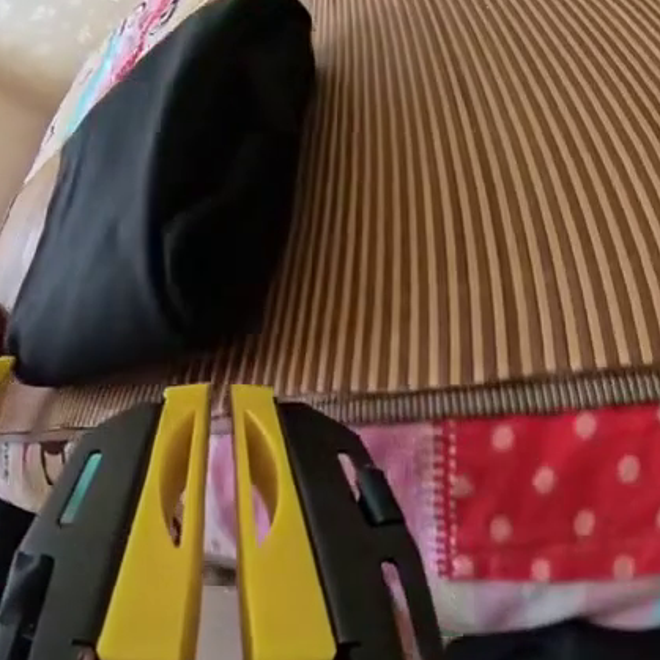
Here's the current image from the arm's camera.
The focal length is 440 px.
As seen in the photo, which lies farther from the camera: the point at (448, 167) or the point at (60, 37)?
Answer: the point at (60, 37)
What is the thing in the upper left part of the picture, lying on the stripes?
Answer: It is a bundle of dark, smooth fabric that looks folded.
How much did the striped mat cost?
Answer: Can't tell from the photo.
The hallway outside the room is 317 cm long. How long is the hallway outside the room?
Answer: 317 cm
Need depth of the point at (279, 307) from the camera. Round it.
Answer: about 25cm
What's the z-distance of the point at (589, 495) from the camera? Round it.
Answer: about 14cm
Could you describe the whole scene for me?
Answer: A folded black cloth lies on a brown and tan striped mat, with colorful patterned fabric showing around it, including a red section with pale dots. A gripper with yellow and black fingers reaches in from the bottom of the view.
